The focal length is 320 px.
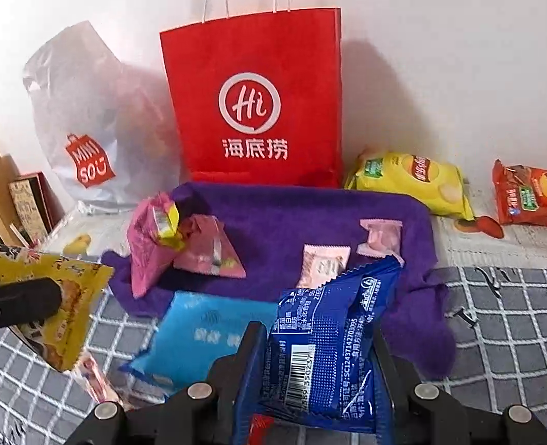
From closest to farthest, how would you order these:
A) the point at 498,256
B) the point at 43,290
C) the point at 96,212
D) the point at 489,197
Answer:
the point at 43,290 < the point at 498,256 < the point at 489,197 < the point at 96,212

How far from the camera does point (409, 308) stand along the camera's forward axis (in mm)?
259

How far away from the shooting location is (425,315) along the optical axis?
0.250m

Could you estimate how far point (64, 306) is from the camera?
13.1 centimetres

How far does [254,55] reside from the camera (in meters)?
0.345

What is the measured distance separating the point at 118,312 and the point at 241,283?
15.6cm

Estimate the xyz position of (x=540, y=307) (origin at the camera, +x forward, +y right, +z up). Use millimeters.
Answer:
(262, 308, -93)

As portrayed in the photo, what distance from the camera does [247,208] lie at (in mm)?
457

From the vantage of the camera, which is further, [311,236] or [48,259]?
[311,236]

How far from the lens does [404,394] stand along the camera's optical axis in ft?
0.230

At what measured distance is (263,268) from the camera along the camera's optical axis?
0.366m

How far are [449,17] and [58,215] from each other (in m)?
1.050

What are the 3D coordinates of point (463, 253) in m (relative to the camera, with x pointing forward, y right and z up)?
(0.352, 0.242, -0.036)

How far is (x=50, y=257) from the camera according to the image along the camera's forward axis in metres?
0.140

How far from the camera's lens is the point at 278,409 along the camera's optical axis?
0.095 meters

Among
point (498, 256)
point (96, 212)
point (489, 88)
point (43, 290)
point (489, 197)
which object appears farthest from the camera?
point (96, 212)

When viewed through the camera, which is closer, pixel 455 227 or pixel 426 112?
pixel 455 227

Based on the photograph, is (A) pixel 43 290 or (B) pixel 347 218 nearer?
(A) pixel 43 290

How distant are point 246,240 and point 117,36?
0.460 meters

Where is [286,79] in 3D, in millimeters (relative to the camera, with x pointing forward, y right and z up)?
(355, 12, 172)

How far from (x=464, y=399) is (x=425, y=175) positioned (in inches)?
12.62

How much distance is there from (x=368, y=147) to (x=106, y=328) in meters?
0.461

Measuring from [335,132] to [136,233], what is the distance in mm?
261
